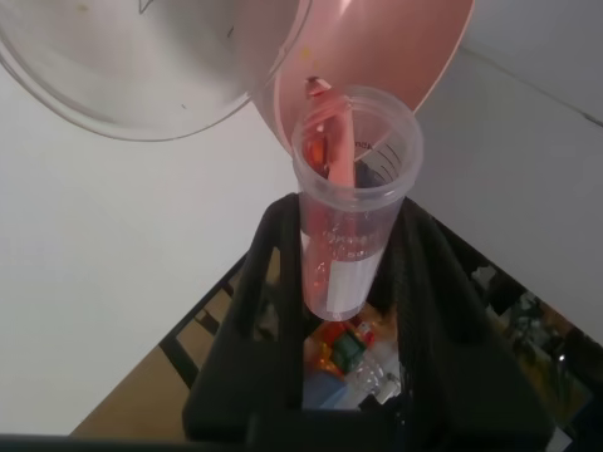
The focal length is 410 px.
viewer distance to point (108, 315) (cm): 31
range point (111, 304) to point (53, 357) (cm): 5
point (111, 304) camera range (cm): 31
est. distance point (342, 59) to point (108, 315) (cm): 25
range point (142, 347) to point (251, 142) (cm): 22
